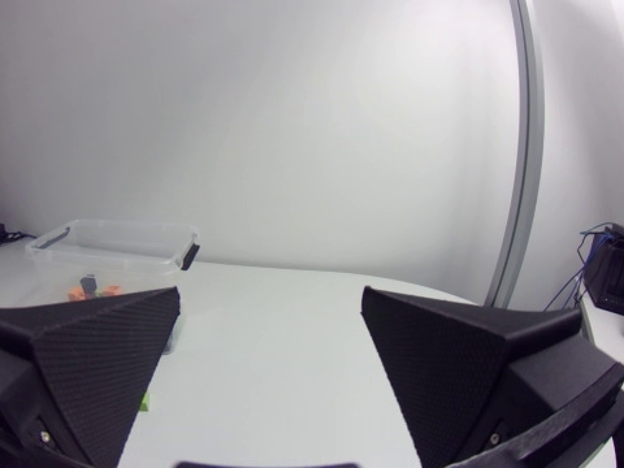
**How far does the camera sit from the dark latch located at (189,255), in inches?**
16.6 inches, roughly.

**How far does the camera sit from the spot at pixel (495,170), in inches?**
31.1 inches, roughly.

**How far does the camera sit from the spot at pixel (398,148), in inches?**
29.6 inches, roughly.

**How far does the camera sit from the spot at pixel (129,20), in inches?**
22.4 inches, roughly.

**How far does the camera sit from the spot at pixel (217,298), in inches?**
24.2 inches, roughly.

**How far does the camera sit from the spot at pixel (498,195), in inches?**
32.0 inches, roughly.

